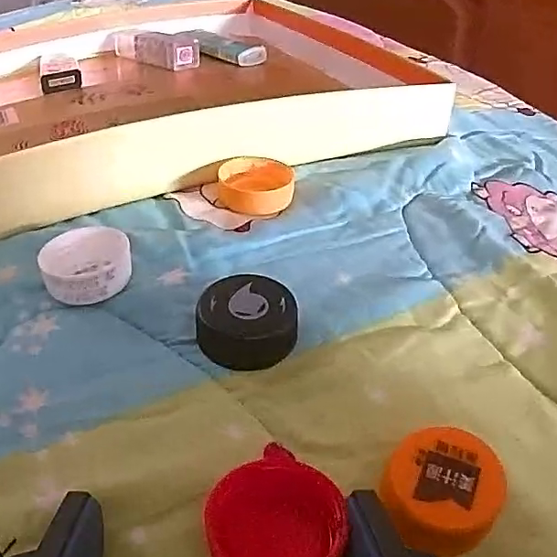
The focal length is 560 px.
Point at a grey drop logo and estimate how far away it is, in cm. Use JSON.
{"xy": [248, 302], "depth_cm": 16.1}
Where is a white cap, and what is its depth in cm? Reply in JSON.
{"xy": [85, 266], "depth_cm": 17.3}
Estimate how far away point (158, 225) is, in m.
0.20
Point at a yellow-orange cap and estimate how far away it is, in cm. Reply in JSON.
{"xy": [256, 184], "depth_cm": 21.5}
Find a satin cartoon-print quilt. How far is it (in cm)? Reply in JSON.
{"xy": [551, 360], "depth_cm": 15.9}
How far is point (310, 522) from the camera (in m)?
0.12
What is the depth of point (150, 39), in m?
0.32
